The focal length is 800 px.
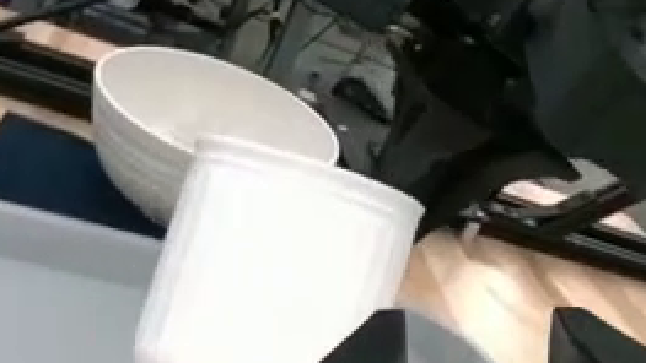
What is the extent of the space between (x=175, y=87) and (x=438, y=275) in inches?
9.02

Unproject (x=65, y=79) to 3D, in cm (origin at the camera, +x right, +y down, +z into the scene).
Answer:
(-18.1, -7.2, 59.2)

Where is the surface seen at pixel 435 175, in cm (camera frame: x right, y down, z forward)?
(4.2, -0.2, 29.1)

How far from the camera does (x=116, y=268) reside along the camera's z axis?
42.0 cm

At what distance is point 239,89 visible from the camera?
1.755 ft

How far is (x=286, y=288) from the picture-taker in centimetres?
21.9

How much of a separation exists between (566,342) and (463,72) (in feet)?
0.583

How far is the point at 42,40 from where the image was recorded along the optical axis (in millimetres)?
689

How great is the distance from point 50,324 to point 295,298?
0.642 ft

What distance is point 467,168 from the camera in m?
0.289

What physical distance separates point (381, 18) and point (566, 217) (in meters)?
0.514

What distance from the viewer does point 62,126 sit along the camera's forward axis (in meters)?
0.564

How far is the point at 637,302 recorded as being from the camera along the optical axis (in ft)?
2.254

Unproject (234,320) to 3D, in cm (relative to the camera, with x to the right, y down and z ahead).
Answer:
(-2.3, 3.8, 21.8)

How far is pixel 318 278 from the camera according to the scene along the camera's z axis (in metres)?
0.221

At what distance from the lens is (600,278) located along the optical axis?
0.703 meters

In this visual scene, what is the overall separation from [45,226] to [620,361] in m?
0.367
